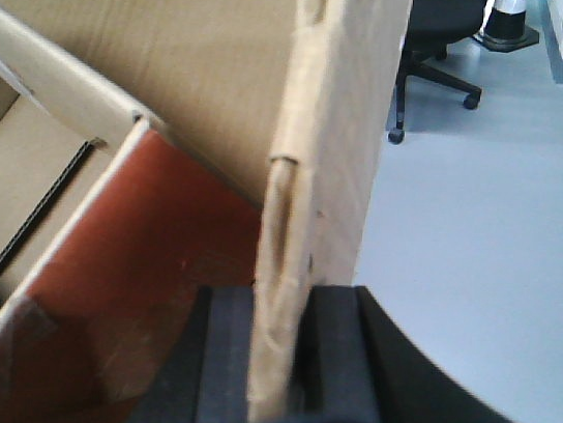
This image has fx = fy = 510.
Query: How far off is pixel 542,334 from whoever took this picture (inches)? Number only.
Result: 45.4
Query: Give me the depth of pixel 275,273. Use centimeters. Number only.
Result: 9.3
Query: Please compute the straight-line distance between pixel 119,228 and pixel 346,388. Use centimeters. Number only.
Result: 12.0
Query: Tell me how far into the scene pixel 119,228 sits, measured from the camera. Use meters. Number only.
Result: 0.180
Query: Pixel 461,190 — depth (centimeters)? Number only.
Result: 145.4
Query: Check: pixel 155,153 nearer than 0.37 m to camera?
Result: Yes.
